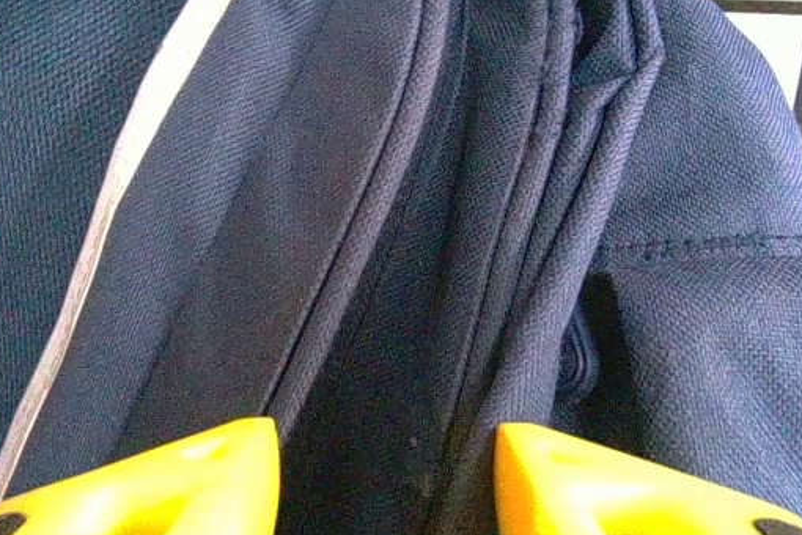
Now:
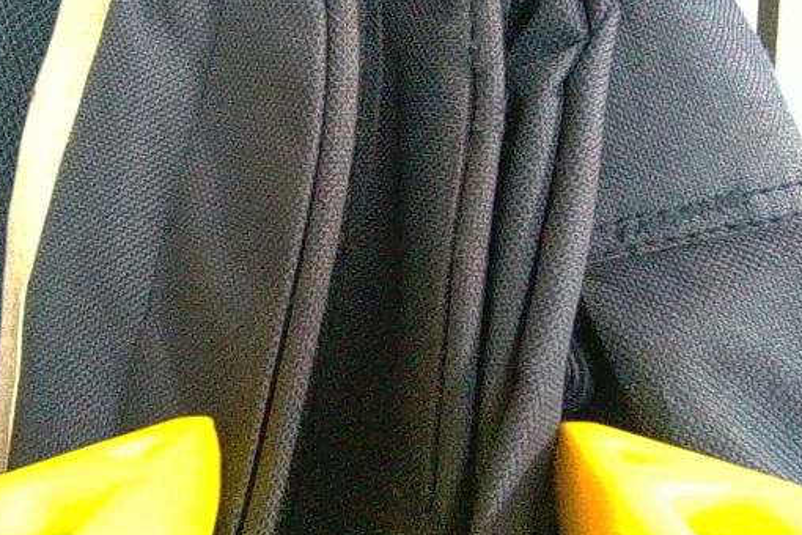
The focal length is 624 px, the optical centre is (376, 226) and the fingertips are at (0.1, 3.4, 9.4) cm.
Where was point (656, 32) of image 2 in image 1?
[704, 92]
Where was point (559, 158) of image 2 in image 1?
[588, 166]
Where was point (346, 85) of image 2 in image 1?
[427, 72]
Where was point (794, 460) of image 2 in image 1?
[778, 449]
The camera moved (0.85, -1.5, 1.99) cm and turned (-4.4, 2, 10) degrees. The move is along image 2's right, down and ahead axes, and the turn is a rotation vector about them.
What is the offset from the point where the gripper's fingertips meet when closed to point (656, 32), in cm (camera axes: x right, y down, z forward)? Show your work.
In image 1: (704, 92)
Lens distortion: small
Corrected for the turn = (704, 92) rotated by (4.4, -2, -10) degrees = (652, -10)
Parallax in y = -10 - 32 = -42 px
Pixels from centre = -10 - 226 = -236 px
Depth = (focal length × move down - pixels from centre × move ahead) / parallax = (624 × (-1.5) - (-236) × 1.99) / (-42) = (-936 - (-469.64)) / (-42) = -466.36 / (-42) = 11.1 cm
Right of the camera = (x - centre x) × depth / focal length = (656 - 376) × 11.1 / 624 = 5.0 cm
Down from the camera = (y - centre y) × depth / focal length = (32 - 226) × 11.1 / 624 = -3.5 cm
From the fingertips = (right, down, depth) - fingertips = (5.0, -3.5, 11.1) - (0.1, 3.4, 9.4) = (4.9, -6.9, 1.7) cm
Between the fingers? no
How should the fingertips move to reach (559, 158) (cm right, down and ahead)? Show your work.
In image 1: (588, 166)
Lens distortion: small
Corrected for the turn = (588, 166) rotated by (4.4, -2, -10) degrees = (549, 84)
Parallax in y = 84 - 158 = -74 px
Pixels from centre = 84 - 226 = -142 px
Depth = (focal length × move down - pixels from centre × move ahead) / parallax = (624 × (-1.5) - (-142) × 1.99) / (-74) = (-936 - (-282.58)) / (-74) = -653.42 / (-74) = 8.8 cm
Right of the camera = (x - centre x) × depth / focal length = (559 - 376) × 8.8 / 624 = 2.6 cm
Down from the camera = (y - centre y) × depth / focal length = (158 - 226) × 8.8 / 624 = -1.0 cm
From the fingertips = (right, down, depth) - fingertips = (2.6, -1.0, 8.8) - (0.1, 3.4, 9.4) = (2.5, -4.4, -0.6) cm
Between the fingers? no
